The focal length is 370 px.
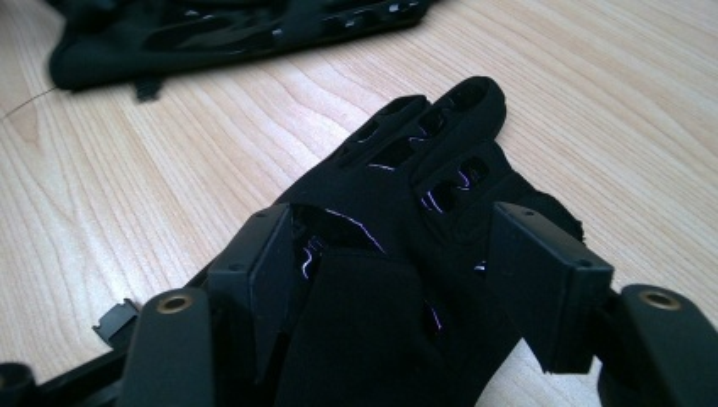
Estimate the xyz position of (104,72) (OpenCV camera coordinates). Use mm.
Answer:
(-125, -64, 179)

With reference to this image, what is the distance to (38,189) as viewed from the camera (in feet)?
0.512

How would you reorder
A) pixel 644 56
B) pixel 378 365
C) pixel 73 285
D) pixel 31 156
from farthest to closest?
pixel 644 56 → pixel 31 156 → pixel 73 285 → pixel 378 365

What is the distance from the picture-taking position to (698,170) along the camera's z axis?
15.7cm

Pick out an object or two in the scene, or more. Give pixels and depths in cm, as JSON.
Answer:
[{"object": "glove", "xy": [398, 255], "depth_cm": 12.3}]

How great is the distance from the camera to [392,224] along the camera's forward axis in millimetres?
134

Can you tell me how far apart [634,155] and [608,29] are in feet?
0.282

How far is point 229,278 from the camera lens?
64 mm

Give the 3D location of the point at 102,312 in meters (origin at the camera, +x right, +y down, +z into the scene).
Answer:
(-0.092, 0.039, 0.131)

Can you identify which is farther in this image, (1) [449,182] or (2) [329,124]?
(2) [329,124]

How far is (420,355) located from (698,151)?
0.159 metres

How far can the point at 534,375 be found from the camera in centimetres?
12.0

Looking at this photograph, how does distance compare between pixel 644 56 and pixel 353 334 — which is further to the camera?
pixel 644 56

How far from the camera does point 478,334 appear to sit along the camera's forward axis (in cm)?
11.2

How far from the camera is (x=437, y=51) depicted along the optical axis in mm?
195

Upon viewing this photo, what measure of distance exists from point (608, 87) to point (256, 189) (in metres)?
0.176

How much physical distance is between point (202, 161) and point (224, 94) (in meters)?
0.041

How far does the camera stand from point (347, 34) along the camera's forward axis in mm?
196
